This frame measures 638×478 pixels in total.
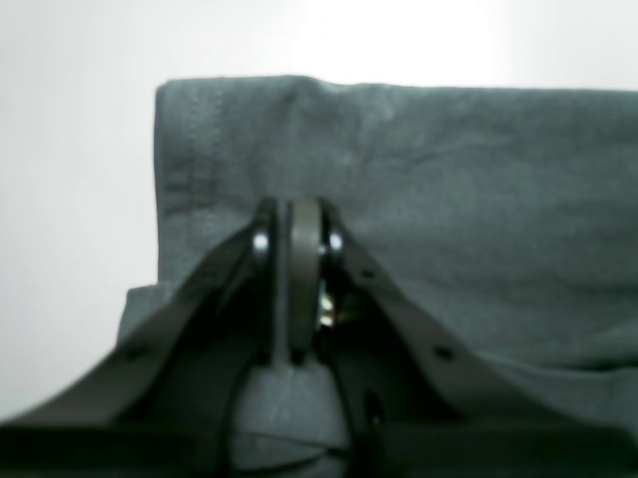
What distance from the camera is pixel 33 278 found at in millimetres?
134

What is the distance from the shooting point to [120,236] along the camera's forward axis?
13.1 cm

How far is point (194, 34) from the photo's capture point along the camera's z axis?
0.14m

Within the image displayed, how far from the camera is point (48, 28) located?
0.13 m

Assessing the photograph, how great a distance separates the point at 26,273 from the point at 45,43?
91 mm

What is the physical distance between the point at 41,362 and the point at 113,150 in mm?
89

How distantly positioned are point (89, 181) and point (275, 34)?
0.09 meters

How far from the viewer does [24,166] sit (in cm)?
13.5

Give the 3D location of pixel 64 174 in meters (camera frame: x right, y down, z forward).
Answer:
(-0.100, -0.025, 0.134)

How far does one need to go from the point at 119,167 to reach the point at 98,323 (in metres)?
0.06

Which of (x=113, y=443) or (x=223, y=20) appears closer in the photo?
(x=113, y=443)

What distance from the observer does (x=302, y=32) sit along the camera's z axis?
137 millimetres

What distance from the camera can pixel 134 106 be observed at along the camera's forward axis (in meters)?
0.13

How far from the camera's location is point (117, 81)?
0.13m

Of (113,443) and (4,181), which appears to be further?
(4,181)

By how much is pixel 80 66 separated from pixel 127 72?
19 mm

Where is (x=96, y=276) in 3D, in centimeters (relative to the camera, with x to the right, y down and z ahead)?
(-8.6, 1.4, 13.2)

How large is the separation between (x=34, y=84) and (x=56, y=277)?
0.08 metres

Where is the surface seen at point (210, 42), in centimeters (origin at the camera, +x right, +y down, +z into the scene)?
(-4.2, -7.5, 13.6)

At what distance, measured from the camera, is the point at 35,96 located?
0.440 ft

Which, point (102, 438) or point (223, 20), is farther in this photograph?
point (223, 20)
